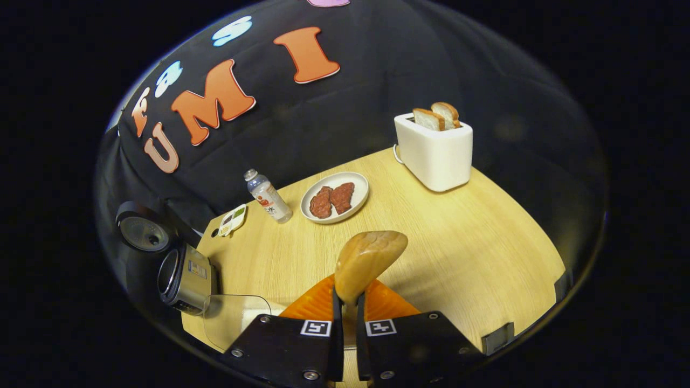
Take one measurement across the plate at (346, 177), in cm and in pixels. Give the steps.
True size ≈ 20.8 cm
Edge pixels: (301, 211), (368, 184)
Size in the image = √((368 - 301)² + (211 - 184)²) = 72 px
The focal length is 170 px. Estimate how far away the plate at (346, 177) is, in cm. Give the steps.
Distance from the camera = focal length × true size / size in the image = 170 × 20.8 / 72 = 49.1 cm
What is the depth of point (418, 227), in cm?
32.6
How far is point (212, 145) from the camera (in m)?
0.543
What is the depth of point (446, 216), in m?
0.315
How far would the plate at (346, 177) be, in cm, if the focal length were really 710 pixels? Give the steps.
Distance from the camera = focal length × true size / size in the image = 710 × 20.8 / 72 = 205.1 cm
